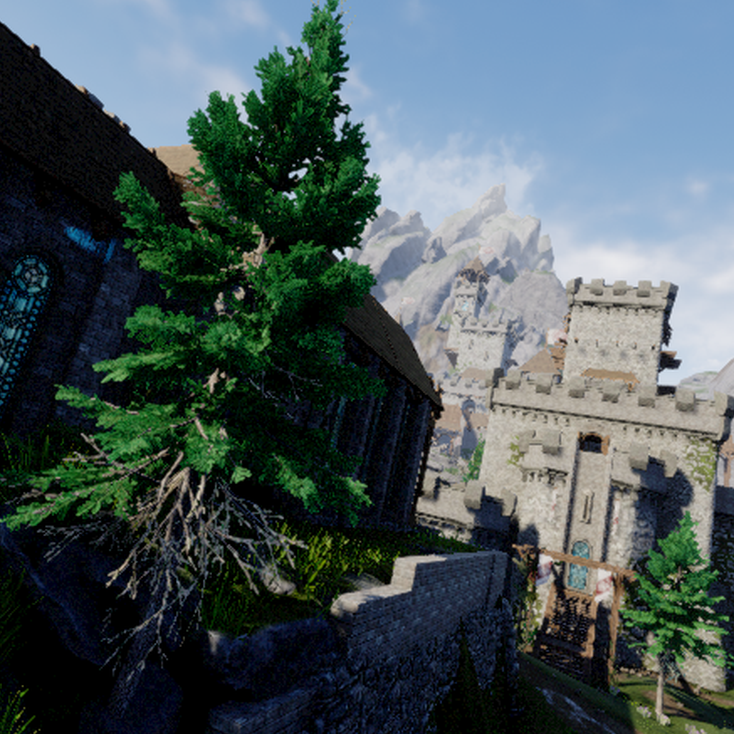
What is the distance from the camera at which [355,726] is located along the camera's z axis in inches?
373

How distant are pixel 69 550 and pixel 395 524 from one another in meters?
17.8

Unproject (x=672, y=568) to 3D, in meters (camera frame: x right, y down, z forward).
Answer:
(18.29, 12.05, 31.78)

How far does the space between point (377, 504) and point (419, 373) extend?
6768 mm

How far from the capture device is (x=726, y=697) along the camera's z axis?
125 feet

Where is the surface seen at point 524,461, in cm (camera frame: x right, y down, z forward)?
(1471, 874, 4962)

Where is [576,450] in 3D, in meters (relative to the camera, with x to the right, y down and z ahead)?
(18.23, 7.28, 46.21)

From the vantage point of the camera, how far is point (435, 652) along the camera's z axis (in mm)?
14423

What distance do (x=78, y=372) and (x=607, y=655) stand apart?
41114 millimetres

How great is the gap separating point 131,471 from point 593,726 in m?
27.3

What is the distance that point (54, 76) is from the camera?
12714 mm

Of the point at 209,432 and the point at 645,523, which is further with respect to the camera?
the point at 645,523

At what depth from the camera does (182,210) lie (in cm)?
1561

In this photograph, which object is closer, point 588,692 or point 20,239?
point 20,239

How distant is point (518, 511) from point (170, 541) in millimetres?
48192

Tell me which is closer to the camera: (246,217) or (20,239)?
(246,217)

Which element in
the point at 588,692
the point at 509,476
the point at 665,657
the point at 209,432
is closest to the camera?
the point at 209,432

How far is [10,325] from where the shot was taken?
11.1 meters

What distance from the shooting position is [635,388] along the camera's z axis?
59.3m

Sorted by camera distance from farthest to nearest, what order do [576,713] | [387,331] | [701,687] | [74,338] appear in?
[701,687], [576,713], [387,331], [74,338]

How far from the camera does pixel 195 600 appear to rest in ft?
25.5

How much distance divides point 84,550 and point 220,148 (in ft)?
16.8

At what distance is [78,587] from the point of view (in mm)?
6383
